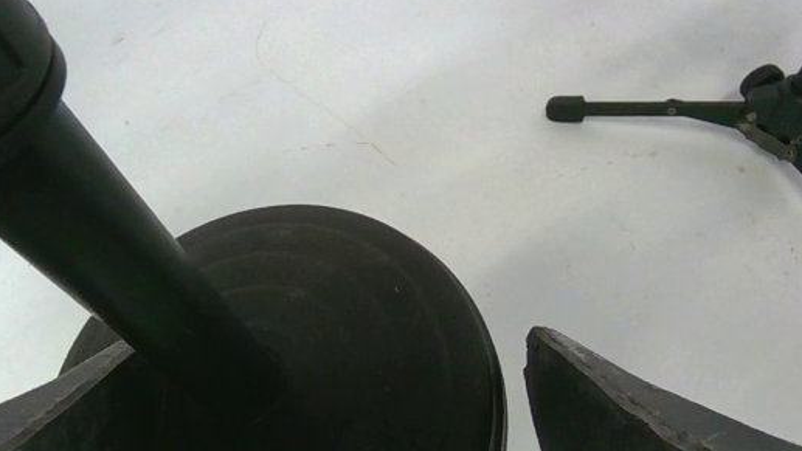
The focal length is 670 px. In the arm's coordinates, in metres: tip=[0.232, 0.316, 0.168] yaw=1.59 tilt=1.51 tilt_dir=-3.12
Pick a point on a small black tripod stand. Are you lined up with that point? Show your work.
Small black tripod stand: at (781, 113)
Spot straight below the gripper: (347, 344)
Error right in the picture ≈ 0.217 m
Error up in the picture ≈ 0.196 m
Picture right, in the arm's axes = (cos(yaw), sin(yaw)) = (cos(1.59), sin(1.59)) = (-0.019, 1.000)
Picture up, in the arm's axes = (-sin(yaw), cos(yaw)) = (-1.000, -0.019)
Move = error right × picture right + error up × picture up = 0.217 × (-0.019, 1.000) + 0.196 × (-1.000, -0.019) = (-0.200, 0.213) m
Goal = tip + move = (0.232, 0.316) + (-0.200, 0.213) = (0.032, 0.529) m
Length of the move = √((-0.200)² + 0.213²) = 0.292 m
Lined up (within 0.02 m)? 0.292 ≥ 0.02, so no
